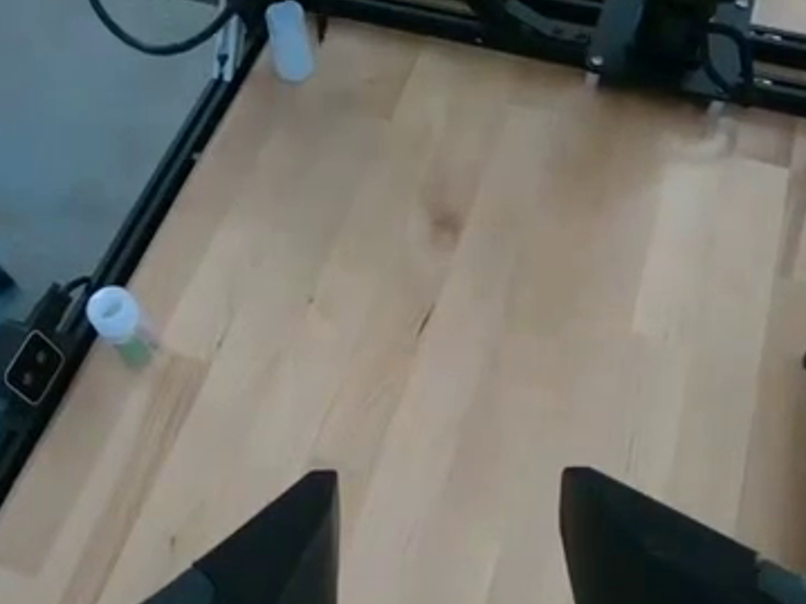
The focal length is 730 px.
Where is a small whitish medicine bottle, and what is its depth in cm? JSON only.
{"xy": [115, 315], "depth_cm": 49.6}
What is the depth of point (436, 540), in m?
0.48
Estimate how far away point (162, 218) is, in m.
0.61
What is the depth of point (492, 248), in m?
0.57
